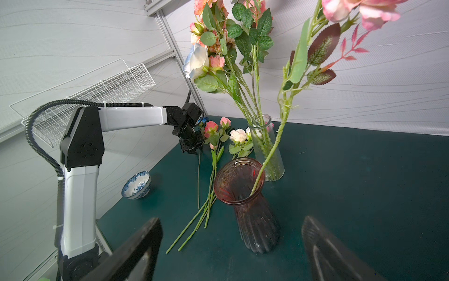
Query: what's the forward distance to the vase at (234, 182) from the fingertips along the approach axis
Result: 19.1 cm in the pointing direction.
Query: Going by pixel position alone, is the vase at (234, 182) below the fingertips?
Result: No.
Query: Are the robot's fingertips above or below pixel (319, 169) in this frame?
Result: The robot's fingertips appear below pixel (319, 169) in the frame.
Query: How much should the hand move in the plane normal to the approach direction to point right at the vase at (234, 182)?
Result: It's 0.9 cm to the right and 13.5 cm down.
